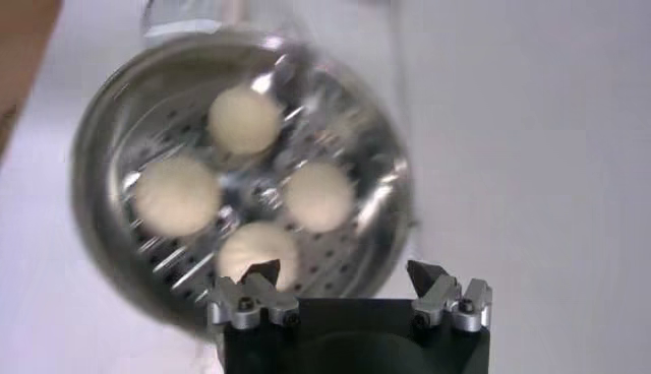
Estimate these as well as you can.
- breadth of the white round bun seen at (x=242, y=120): 0.075m.
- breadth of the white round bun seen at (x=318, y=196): 0.072m.
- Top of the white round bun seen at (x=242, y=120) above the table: 0.183m.
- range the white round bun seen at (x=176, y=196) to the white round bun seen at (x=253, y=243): 0.078m.
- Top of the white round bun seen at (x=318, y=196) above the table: 0.190m.
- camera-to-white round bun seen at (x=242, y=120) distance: 0.345m.
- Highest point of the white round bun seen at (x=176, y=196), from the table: 0.193m.
